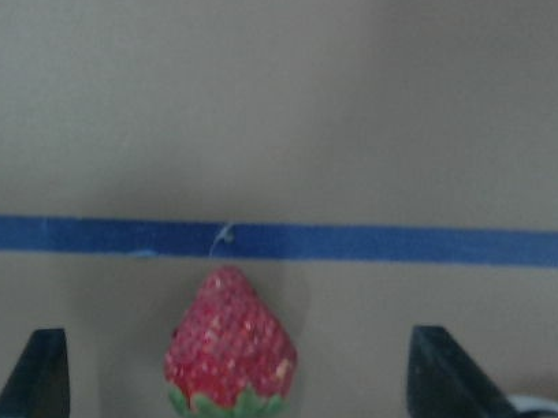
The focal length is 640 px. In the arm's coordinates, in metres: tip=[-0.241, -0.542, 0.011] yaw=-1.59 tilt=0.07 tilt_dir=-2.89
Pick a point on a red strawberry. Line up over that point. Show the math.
Red strawberry: at (230, 358)
Spot straight below the gripper: (237, 353)
Error right in the picture ~ -0.003 m
Error up in the picture ~ 0.007 m
Picture right, in the arm's axes = (cos(yaw), sin(yaw)) = (cos(-1.59), sin(-1.59)) = (-0.019, -1.000)
Picture up, in the arm's axes = (-sin(yaw), cos(yaw)) = (1.000, -0.019)
Move = error right * picture right + error up * picture up = -0.003 * (-0.019, -1.000) + 0.007 * (1.000, -0.019) = (0.007, 0.003) m
New position = tip + move = (-0.241, -0.542) + (0.007, 0.003) = (-0.234, -0.539) m
Distance to move = sqrt(0.007**2 + 0.003**2) = 0.008 m
Lined up before the move (within 0.02 m)? 0.008 < 0.02, so yes
